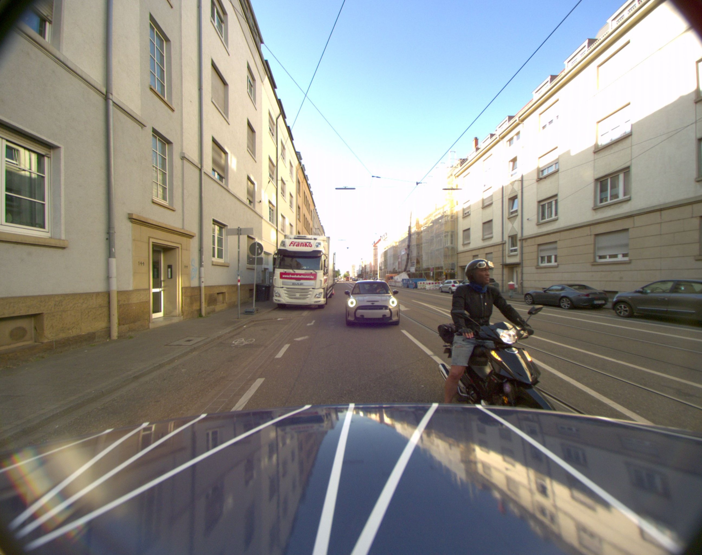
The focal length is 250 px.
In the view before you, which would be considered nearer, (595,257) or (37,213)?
(37,213)

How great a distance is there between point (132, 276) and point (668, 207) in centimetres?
2049

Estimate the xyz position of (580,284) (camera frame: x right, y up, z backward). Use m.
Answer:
(14.06, -0.27, -15.19)

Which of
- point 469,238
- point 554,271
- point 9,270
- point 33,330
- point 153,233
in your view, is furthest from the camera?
point 469,238

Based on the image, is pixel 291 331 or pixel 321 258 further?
pixel 321 258

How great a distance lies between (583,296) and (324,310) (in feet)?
40.4

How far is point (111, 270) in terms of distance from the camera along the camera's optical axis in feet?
18.3

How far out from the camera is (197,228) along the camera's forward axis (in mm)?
9061

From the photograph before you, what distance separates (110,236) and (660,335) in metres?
14.5

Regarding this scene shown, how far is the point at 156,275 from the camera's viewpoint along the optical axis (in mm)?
7690

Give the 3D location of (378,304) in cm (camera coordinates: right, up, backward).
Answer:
(78, -73, -741)

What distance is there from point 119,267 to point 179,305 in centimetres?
240

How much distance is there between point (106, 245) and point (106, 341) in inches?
82.8

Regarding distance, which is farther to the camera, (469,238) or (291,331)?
(469,238)

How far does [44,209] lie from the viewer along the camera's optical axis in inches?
178

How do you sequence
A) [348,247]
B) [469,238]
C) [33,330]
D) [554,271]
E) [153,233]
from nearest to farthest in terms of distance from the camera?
[33,330]
[153,233]
[554,271]
[469,238]
[348,247]

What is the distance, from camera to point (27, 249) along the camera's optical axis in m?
4.08

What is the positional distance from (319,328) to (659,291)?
11.9 meters

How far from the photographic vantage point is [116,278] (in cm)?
578

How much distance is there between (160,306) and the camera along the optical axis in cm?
779

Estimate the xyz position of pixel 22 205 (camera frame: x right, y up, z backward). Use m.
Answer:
(-6.08, 1.37, -4.55)

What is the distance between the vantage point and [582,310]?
12.2 metres

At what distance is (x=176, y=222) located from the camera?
798cm
